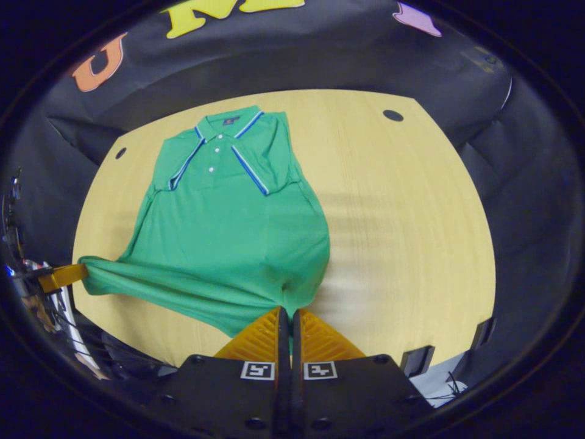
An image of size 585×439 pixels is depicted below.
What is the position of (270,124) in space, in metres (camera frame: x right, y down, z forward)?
(-0.047, -0.242, 0.390)

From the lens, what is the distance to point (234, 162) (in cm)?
35.0

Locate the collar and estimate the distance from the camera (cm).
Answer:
[227, 125], 40.7 cm

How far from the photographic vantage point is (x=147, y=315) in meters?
0.24

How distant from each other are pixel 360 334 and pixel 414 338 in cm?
9.8

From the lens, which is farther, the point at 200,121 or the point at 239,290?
the point at 200,121

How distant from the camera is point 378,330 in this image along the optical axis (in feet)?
0.71

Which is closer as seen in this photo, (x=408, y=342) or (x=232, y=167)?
(x=408, y=342)

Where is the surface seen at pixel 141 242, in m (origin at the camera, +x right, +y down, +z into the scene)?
(-0.296, 0.048, 0.295)

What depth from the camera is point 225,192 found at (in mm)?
323

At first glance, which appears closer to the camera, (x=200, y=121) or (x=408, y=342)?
(x=408, y=342)

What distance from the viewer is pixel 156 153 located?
403 mm

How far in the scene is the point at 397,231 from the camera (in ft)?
0.89

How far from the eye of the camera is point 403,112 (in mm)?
396

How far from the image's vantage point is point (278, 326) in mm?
107

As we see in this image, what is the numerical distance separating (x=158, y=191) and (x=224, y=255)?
0.23 m

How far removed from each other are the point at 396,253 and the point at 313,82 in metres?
0.54

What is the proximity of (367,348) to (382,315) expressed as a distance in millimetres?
62
